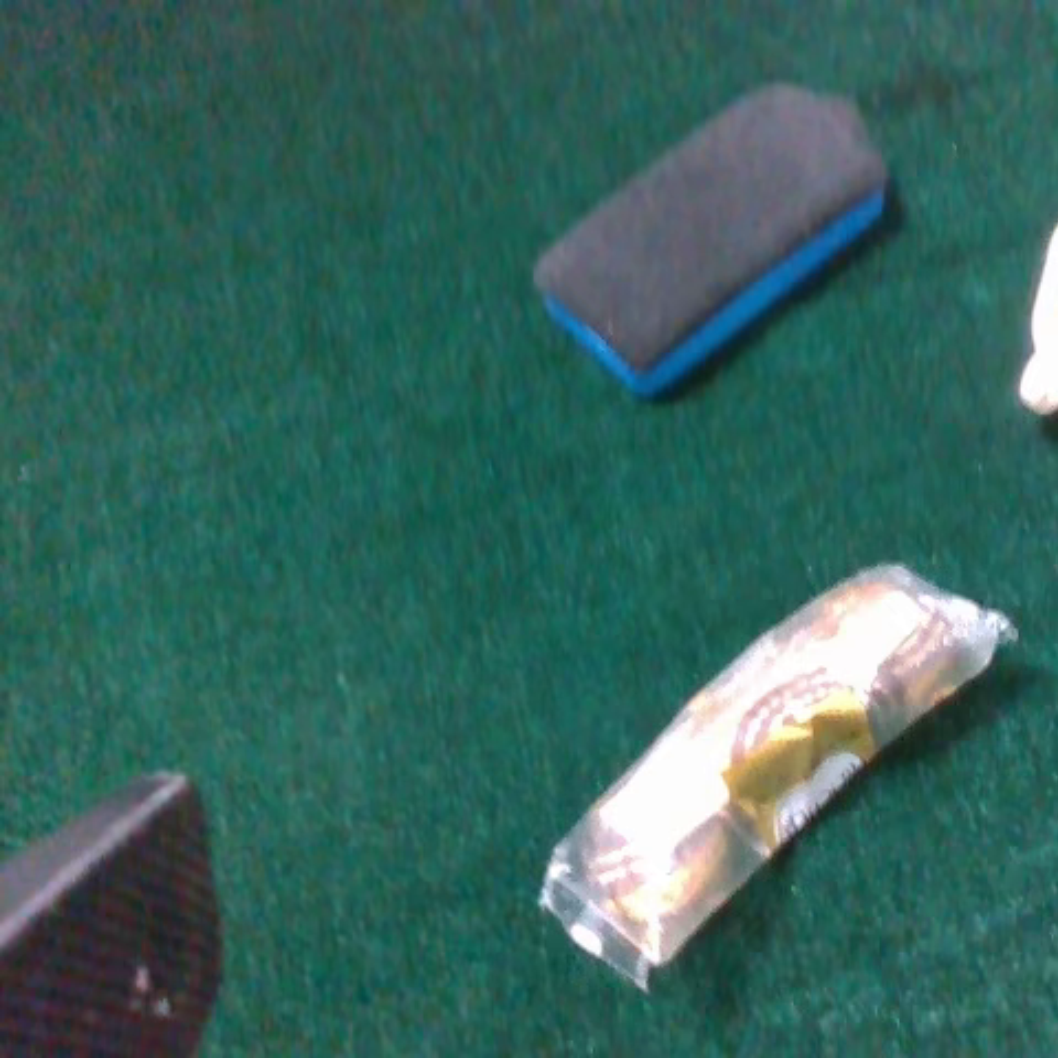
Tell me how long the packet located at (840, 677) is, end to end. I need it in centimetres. Estimated 12.8 centimeters.
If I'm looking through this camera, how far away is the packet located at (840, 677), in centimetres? Estimated at 33.9 centimeters.
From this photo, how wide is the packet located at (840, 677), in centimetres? That'd be about 4.3 centimeters.
